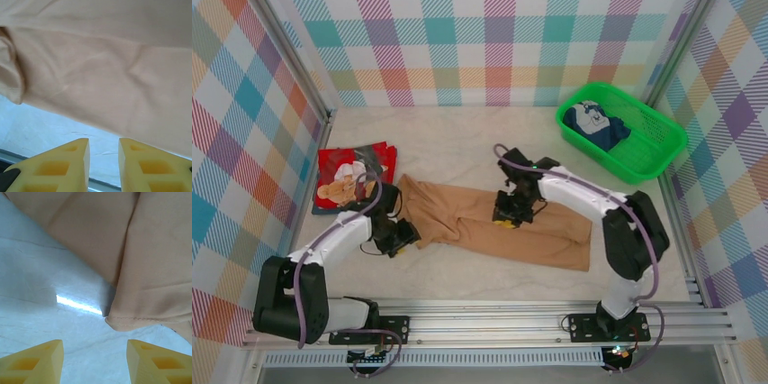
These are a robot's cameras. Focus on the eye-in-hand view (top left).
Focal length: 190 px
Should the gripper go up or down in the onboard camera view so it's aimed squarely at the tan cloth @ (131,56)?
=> up
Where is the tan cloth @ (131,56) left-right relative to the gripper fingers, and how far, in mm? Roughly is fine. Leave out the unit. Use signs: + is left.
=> -23
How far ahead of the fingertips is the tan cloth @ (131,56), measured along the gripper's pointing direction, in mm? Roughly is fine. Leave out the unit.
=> 71
